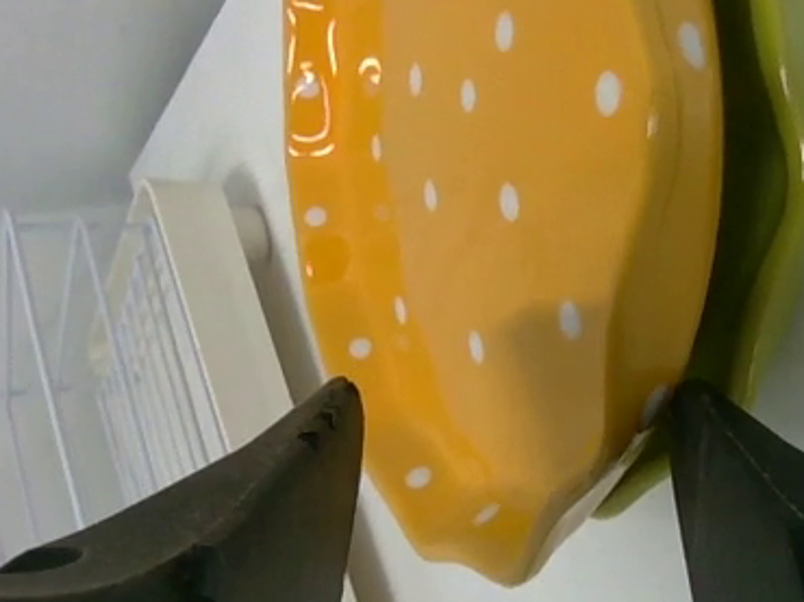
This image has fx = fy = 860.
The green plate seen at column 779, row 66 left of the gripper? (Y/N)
N.

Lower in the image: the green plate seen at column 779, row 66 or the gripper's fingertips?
The gripper's fingertips.

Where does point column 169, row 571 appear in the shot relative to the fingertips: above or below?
Below.

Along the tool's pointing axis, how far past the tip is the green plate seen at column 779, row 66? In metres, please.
0.035

